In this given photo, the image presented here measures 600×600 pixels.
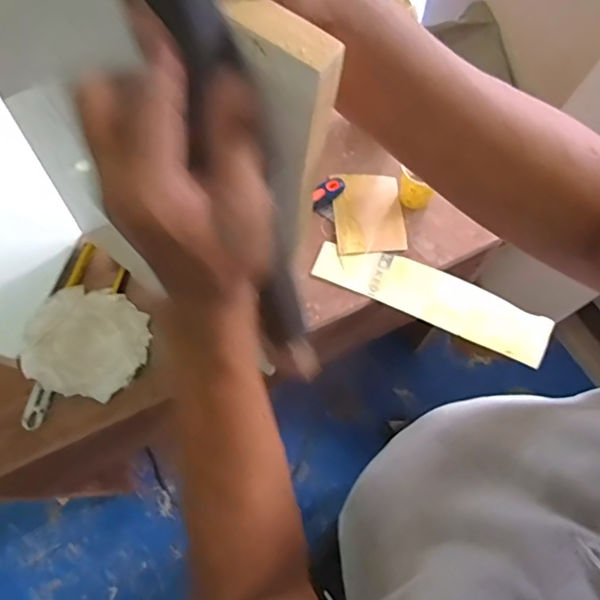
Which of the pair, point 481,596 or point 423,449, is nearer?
point 481,596

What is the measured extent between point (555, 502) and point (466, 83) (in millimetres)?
230

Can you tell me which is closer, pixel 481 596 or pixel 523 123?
pixel 481 596

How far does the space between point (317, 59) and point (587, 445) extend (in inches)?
9.17

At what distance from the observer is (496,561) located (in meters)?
0.250

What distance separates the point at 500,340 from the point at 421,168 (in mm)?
537

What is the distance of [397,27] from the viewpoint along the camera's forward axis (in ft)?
0.904

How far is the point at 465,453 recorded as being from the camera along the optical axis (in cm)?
35.4

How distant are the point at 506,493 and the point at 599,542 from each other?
0.071 metres

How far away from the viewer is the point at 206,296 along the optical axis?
279mm

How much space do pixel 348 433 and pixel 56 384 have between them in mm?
913

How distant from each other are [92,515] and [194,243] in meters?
1.421

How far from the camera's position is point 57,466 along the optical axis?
50.48 inches

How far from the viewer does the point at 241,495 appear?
317 millimetres

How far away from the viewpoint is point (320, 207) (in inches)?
33.15

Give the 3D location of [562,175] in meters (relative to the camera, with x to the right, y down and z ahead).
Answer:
(0.162, -0.076, 0.315)

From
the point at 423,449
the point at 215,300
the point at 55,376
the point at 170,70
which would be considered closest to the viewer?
the point at 170,70

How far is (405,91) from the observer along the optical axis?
293 millimetres

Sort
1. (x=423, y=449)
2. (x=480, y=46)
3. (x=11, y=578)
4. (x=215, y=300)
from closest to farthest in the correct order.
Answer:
1. (x=215, y=300)
2. (x=423, y=449)
3. (x=480, y=46)
4. (x=11, y=578)

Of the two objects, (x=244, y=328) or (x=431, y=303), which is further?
(x=431, y=303)

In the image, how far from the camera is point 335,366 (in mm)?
1475

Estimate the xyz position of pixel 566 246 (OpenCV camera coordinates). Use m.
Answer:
(0.178, -0.036, 0.343)

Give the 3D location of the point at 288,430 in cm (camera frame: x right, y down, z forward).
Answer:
(-3.3, 36.5, 142.7)
